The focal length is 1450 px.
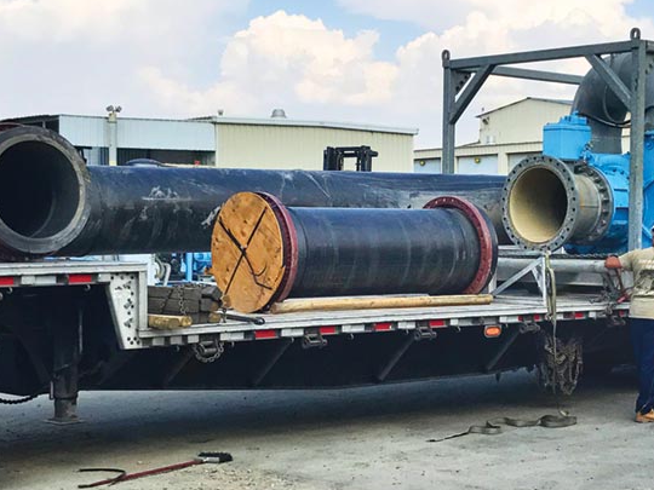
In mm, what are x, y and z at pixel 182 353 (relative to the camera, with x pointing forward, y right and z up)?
(10458, -1039, -785)

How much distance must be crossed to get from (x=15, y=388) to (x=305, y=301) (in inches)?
90.2

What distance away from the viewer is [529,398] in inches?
548

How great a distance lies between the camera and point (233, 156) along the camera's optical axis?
44901mm

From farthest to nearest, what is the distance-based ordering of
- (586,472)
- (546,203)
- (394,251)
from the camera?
(546,203), (394,251), (586,472)

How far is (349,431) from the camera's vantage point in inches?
466

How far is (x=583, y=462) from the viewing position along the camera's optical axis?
10259mm

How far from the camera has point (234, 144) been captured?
147 feet

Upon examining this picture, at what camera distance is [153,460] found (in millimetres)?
10459

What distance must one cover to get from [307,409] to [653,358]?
314cm

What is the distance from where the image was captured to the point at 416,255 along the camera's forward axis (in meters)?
12.1

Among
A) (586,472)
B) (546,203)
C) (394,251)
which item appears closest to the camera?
(586,472)

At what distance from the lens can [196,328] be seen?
10085mm

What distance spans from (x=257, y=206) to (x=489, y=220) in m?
2.96

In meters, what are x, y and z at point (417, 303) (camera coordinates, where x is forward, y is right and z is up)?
(11.86, 0.74, -0.48)

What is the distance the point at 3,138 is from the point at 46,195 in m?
0.87

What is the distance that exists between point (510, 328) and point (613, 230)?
228 cm

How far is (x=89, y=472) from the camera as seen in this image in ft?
32.8

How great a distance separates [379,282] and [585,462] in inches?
98.0

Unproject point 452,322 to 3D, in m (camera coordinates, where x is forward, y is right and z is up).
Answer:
(11.64, 1.01, -0.63)

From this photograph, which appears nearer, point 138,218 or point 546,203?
point 138,218

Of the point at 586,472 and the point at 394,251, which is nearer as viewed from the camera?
the point at 586,472

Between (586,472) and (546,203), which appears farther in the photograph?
(546,203)
